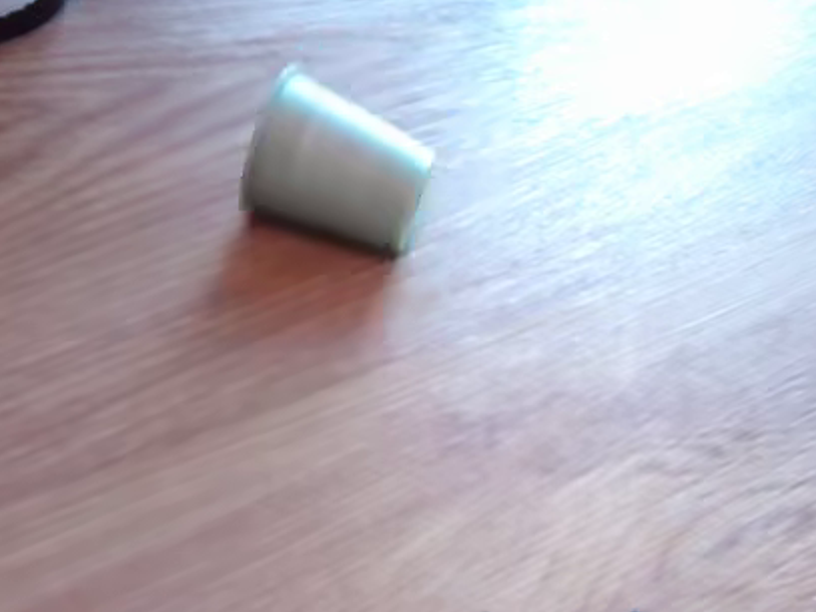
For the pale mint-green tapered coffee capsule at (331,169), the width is 3.9 centimeters.
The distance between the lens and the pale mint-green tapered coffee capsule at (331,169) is 20.6 centimeters.
